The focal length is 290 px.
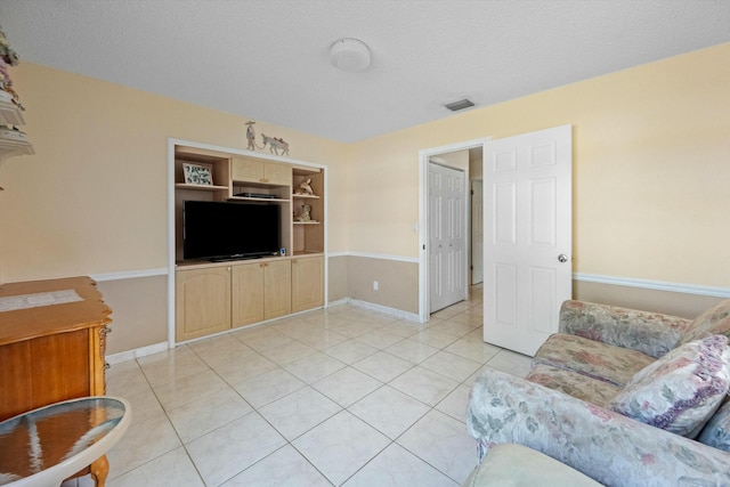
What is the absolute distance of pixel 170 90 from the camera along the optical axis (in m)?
2.67

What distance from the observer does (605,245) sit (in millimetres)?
2387

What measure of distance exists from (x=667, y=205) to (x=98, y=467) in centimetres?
366

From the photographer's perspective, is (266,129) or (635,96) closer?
(635,96)

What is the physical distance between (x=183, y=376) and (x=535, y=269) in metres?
3.12

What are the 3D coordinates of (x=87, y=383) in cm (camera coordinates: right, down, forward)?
(-117, 59, 124)

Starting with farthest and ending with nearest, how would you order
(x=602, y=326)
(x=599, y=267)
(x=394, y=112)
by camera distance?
(x=394, y=112)
(x=599, y=267)
(x=602, y=326)

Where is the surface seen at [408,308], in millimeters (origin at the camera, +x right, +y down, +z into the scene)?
(563, 834, 3775)

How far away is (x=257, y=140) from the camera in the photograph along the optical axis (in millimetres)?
3482

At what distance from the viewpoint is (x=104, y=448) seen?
39.8 inches

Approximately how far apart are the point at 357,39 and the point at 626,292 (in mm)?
2738

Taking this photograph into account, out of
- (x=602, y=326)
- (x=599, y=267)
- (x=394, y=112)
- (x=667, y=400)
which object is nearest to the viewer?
(x=667, y=400)

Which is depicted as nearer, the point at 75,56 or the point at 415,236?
the point at 75,56

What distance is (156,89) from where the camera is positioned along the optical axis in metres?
2.64

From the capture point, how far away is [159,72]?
2334 millimetres

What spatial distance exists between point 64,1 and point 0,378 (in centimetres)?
192

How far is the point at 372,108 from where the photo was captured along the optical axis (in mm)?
3072

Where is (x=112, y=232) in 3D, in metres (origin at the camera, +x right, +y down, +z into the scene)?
(-2.19, -0.10, 2.55)

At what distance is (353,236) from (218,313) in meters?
2.07

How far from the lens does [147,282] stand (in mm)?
2736

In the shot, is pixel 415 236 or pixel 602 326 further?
pixel 415 236

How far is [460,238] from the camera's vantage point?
4.48 m

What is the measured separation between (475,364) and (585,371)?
3.64 feet
